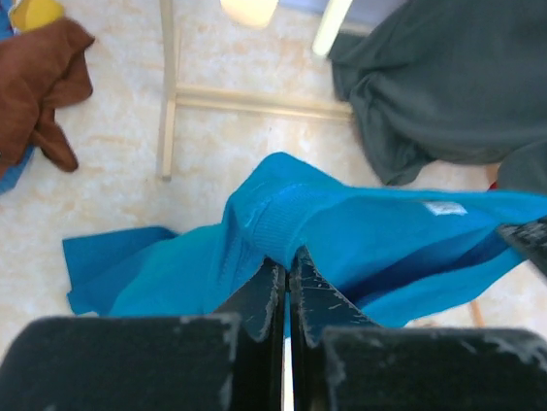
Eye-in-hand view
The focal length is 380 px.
Out of point [116, 236] and point [518, 397], which one is the farther away? Tell me briefly.
Answer: That would be point [116, 236].
Which is nearer to us in this shot, point [546, 364] or point [529, 78]? Tell me briefly.
Answer: Point [546, 364] is nearer the lens.
depth of point [47, 35]
Round it. Tell me briefly.
Answer: Depth: 0.56 meters.
Given point [53, 64] and point [520, 173], return the one farther from the camera. Tell me briefly.
Answer: Point [53, 64] is further away.
Work out how far point [529, 78] is from point [47, 35]. Round it. Tell me briefly.
Answer: approx 0.65 meters
In the actual world, point [520, 173] is how far from point [116, 236]? Round it. Tell me briefly.
Answer: It comes to 0.50 meters.
